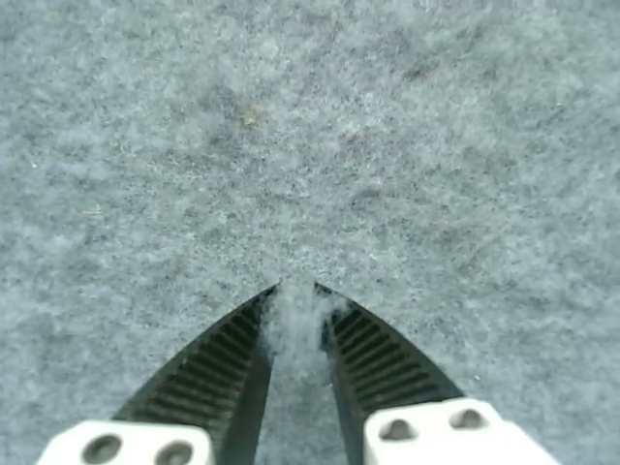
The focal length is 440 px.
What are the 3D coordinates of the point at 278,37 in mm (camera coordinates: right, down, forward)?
(-10, -63, 143)

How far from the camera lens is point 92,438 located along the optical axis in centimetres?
6.9

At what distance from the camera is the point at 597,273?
0.133 metres

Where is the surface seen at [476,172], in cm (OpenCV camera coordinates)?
(5.2, -1.8, 13.7)

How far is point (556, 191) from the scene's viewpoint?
13.5cm

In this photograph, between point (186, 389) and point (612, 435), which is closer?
point (186, 389)

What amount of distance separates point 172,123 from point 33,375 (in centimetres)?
9.0

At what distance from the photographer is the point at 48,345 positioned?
0.449 ft

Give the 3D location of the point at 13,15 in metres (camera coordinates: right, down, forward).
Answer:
(-0.101, -0.073, 0.148)

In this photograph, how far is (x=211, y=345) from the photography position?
0.331 feet

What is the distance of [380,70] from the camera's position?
14.1cm

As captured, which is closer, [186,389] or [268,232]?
[186,389]

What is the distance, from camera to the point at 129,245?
0.139m

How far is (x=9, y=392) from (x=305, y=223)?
0.106 m

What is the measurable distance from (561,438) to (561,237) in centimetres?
5.9

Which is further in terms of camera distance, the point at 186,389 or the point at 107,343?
the point at 107,343

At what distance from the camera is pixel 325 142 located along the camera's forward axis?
139mm

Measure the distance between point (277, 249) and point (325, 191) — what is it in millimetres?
24

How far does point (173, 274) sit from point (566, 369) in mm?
122

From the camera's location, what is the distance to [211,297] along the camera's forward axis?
0.447 feet

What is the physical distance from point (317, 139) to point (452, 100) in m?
0.045
